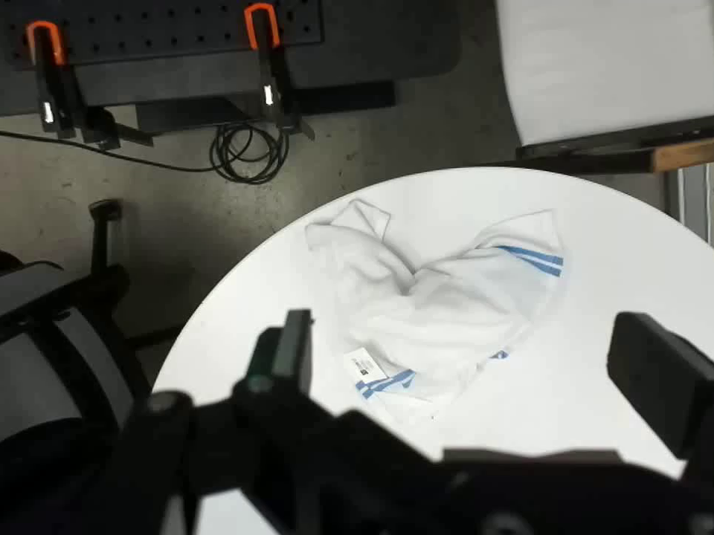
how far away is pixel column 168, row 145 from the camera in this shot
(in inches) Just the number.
57.9

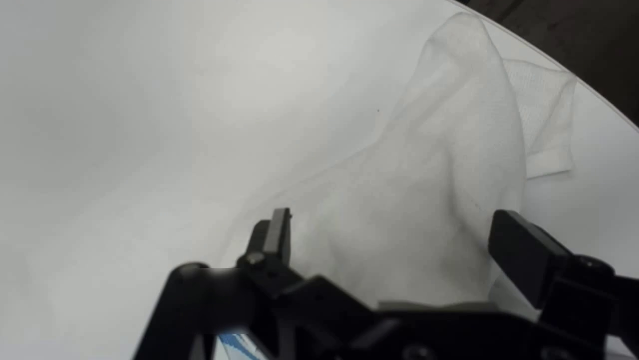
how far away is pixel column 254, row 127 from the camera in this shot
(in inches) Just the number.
8.8

